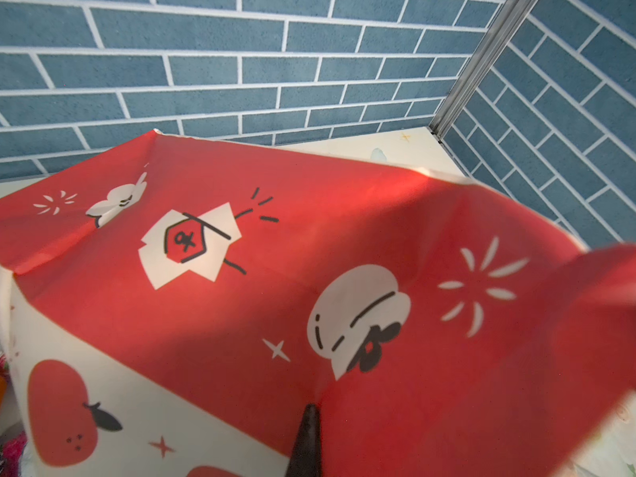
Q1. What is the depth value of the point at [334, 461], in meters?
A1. That's 0.062 meters.

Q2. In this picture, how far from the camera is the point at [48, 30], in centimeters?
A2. I'd say 28.6 centimeters.

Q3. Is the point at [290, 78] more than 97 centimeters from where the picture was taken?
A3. Nope

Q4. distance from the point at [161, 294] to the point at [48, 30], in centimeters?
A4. Just about 34.5 centimeters.

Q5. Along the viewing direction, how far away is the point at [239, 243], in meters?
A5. It's about 0.122 meters away.

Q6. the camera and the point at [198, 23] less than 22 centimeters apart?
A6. Nope

